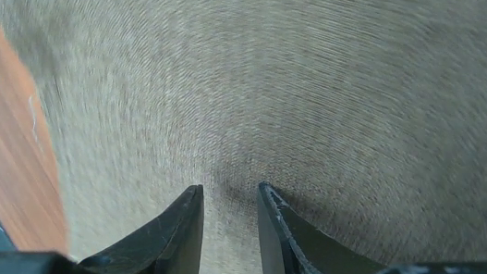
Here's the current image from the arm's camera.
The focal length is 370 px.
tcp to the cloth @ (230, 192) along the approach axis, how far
Approximately 0.8cm
